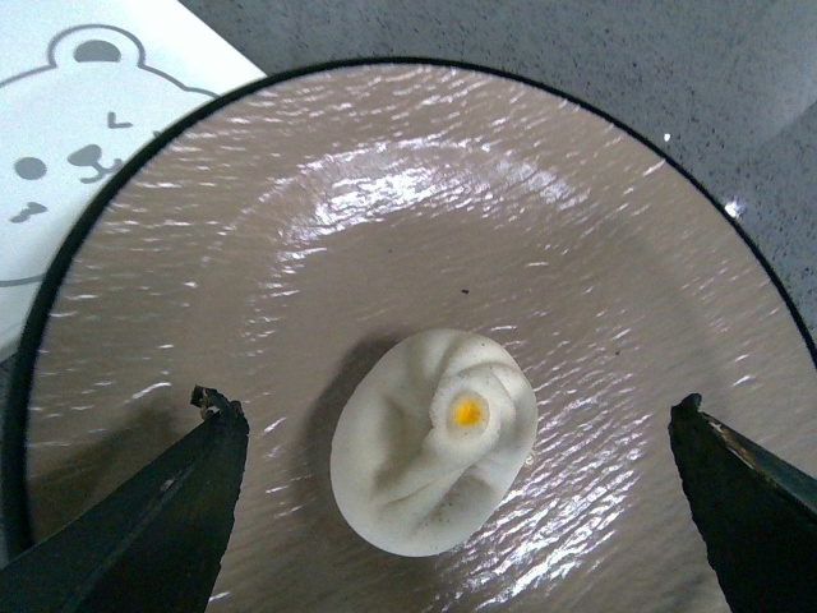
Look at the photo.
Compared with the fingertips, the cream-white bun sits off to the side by 0.1in left.
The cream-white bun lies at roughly 4.3in from the camera.
